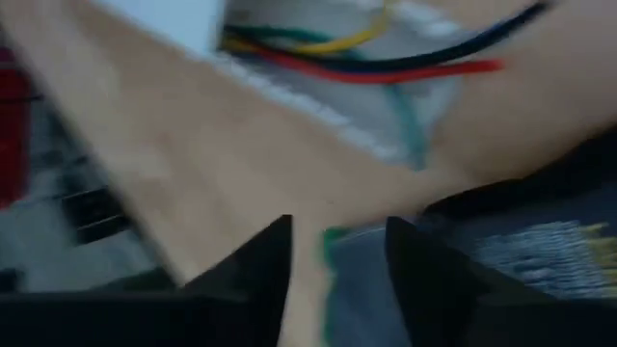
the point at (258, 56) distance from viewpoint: 20.2 centimetres
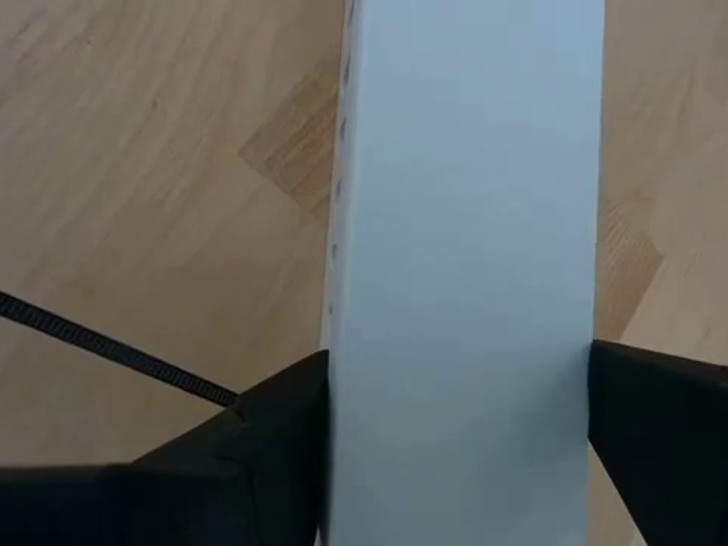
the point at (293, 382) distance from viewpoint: 8.5 centimetres
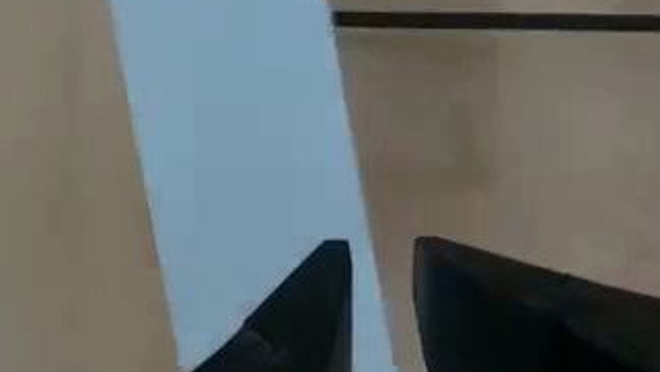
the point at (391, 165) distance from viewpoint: 19.7 centimetres
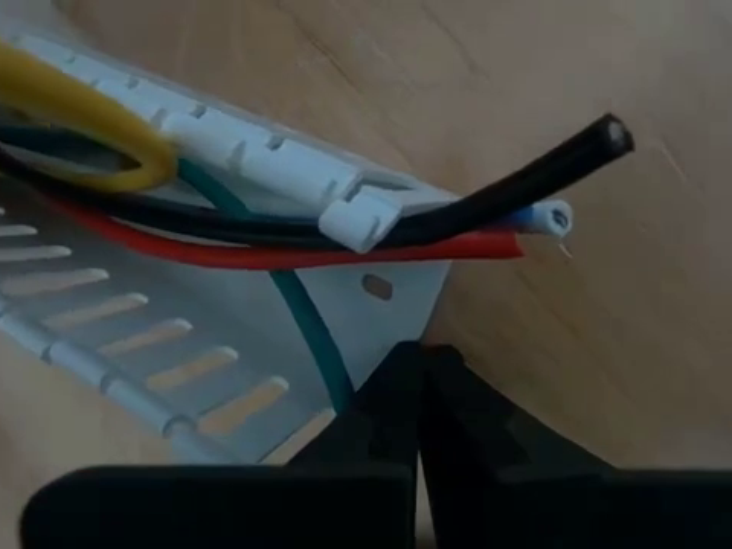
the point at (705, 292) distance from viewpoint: 8.3 centimetres
